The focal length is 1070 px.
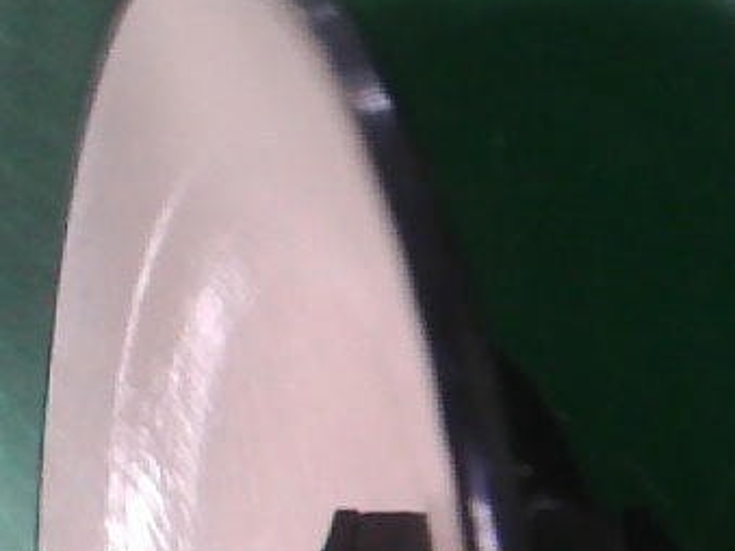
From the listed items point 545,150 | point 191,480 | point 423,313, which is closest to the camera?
point 423,313

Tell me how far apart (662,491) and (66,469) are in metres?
0.154

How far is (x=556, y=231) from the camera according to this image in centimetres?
18.2

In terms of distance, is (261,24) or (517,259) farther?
(517,259)

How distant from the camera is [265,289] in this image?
0.185 meters

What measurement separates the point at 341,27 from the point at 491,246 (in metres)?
0.064

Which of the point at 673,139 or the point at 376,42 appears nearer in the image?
the point at 673,139

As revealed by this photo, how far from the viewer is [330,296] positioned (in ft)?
0.534

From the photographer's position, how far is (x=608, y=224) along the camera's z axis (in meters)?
0.173

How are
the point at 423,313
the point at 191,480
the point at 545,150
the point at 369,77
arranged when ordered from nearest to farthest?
the point at 423,313
the point at 369,77
the point at 545,150
the point at 191,480

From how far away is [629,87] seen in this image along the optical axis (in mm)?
164

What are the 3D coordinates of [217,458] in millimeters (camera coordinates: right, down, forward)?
(-28, 35, 210)

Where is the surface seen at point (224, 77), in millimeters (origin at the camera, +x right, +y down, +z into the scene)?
(-22, -31, 170)

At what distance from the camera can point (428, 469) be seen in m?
0.099

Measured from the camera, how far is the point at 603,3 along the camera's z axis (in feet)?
0.530

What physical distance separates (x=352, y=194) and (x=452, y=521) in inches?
2.25

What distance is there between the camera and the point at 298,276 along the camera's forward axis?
171mm

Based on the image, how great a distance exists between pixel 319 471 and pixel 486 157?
2.49 inches

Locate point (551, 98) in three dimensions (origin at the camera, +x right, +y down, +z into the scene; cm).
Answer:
(3.1, -3.0, 17.8)

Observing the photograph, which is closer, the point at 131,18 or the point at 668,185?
the point at 668,185

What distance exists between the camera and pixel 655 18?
0.155 m

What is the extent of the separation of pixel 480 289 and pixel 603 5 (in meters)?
0.056

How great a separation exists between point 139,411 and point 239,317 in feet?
0.164
